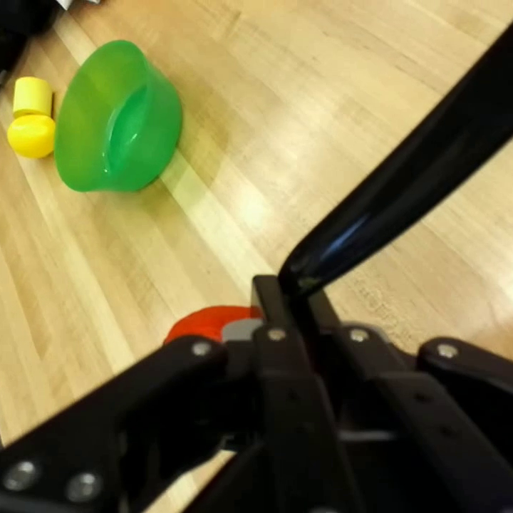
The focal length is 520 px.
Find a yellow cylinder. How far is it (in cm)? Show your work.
Pixel: (31, 87)
Opposite edges: (14, 97), (52, 97)
Apparent size = 52 - 14 = 38 px
Actual size ≈ 3.7 cm
Depth = focal length × actual size / apparent size = 520 × 3.7 / 38 = 50.6 cm
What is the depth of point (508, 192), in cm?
23.9
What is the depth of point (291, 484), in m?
0.072
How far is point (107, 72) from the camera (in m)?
0.433
